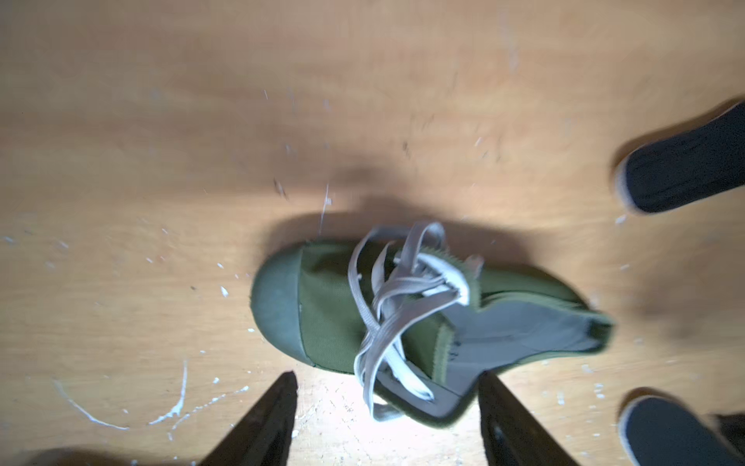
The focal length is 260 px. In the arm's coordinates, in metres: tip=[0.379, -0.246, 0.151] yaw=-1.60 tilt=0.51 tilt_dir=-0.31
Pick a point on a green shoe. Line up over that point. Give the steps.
Green shoe: pixel (335, 311)
Going straight down, the gripper lands at: (364, 328)
Error right in the picture ≈ -0.017 m
Error up in the picture ≈ 0.002 m
Picture right, in the arm's axes = (cos(yaw), sin(yaw)) = (cos(-1.60), sin(-1.60)) = (-0.029, -1.000)
Picture up, in the arm's axes = (-sin(yaw), cos(yaw)) = (1.000, -0.029)
Move = error right * picture right + error up * picture up = -0.017 * (-0.029, -1.000) + 0.002 * (1.000, -0.029) = (0.002, 0.017) m
Goal = tip + move = (0.379, -0.246) + (0.002, 0.017) = (0.381, -0.229) m
Length of the move = sqrt(0.002^2 + 0.017^2) = 0.017 m
Already lined up (within 0.02 m)? 0.017 < 0.02, so yes
